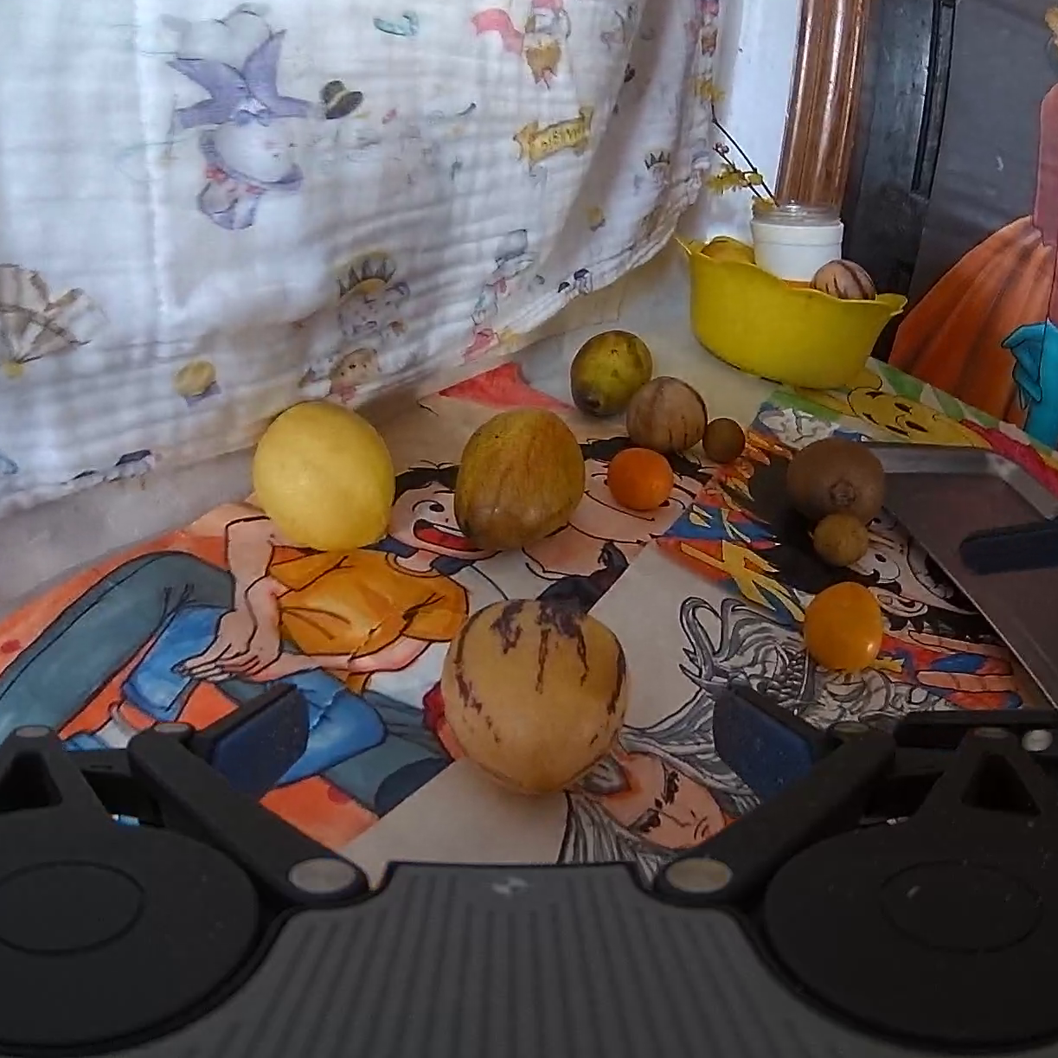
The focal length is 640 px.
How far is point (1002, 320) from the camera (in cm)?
65.2
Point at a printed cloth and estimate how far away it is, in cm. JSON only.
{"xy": [132, 196], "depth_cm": 14.1}
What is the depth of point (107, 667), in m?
0.175
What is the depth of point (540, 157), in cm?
27.8
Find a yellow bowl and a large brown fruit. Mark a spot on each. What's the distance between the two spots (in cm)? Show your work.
Yellow bowl: pixel (776, 330), depth ≈ 46.2 cm
Large brown fruit: pixel (536, 689), depth ≈ 15.4 cm
Gap across the image ≈ 28.7 cm
Depth gap = 46.2 - 15.4 = 30.8 cm
Distance = √(gap across the image² + depth gap²) = √(28.7² + 30.8²) = 42.1 cm
